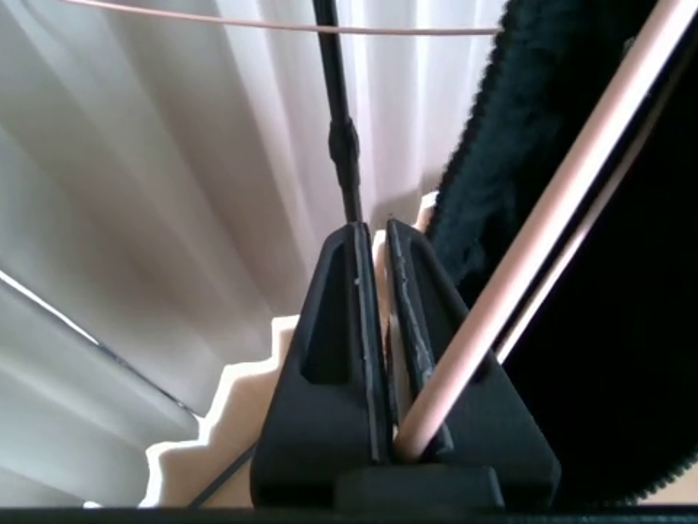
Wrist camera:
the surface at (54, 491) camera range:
92.3 cm
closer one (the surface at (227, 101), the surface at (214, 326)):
the surface at (227, 101)
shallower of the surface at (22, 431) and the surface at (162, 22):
the surface at (162, 22)
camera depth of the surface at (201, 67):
65.6 cm
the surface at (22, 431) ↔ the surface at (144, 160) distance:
52.2 cm
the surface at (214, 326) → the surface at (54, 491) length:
44.5 cm
